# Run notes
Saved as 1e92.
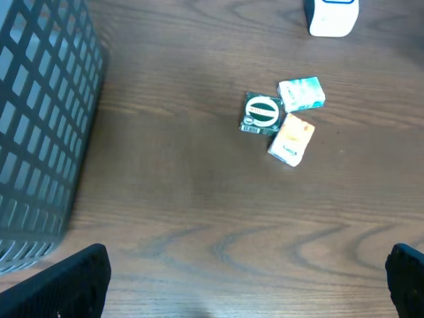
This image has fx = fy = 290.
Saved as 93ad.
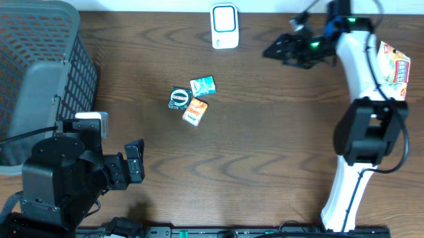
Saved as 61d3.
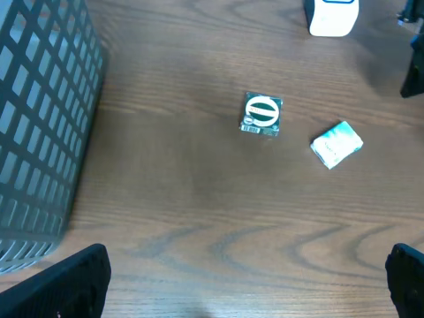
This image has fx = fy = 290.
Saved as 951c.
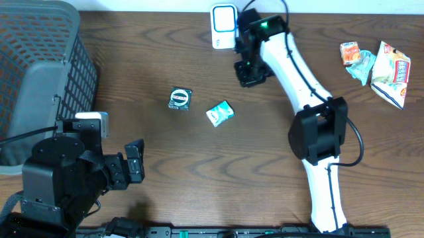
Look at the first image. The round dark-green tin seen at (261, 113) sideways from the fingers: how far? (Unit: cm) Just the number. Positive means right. 2.5
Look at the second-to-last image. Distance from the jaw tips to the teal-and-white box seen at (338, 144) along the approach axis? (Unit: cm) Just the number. 36.6
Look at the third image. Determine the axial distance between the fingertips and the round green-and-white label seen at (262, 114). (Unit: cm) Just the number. 39.1
